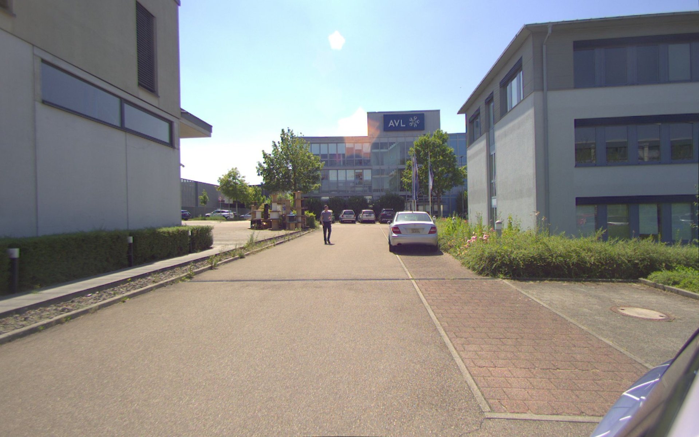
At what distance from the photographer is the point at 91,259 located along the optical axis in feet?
25.2

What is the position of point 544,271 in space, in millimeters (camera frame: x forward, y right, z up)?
(7912, 4370, -1212)

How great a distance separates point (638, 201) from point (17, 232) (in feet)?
66.9

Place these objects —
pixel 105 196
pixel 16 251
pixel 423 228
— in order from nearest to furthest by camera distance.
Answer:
pixel 16 251 < pixel 105 196 < pixel 423 228

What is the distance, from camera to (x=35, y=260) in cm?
639

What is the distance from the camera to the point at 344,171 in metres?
50.4

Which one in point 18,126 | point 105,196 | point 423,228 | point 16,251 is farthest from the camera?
point 423,228

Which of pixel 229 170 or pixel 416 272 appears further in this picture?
pixel 229 170

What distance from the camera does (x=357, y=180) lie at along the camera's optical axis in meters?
50.4

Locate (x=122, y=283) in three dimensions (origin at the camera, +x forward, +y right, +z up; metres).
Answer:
(7.16, -4.40, -1.32)

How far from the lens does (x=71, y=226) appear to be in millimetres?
8671

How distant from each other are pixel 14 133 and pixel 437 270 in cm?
952

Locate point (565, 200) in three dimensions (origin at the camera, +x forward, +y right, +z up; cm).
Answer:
(1526, 932, 55)

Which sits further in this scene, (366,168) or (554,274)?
(366,168)

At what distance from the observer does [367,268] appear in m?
9.33

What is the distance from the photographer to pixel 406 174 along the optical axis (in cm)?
4376

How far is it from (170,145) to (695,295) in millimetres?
14684

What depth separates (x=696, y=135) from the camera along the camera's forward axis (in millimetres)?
14834

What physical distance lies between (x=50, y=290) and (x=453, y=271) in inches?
314

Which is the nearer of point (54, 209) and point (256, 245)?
point (54, 209)

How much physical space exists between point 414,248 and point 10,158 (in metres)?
11.7

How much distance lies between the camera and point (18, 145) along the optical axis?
741cm

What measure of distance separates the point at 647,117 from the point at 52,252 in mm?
20196
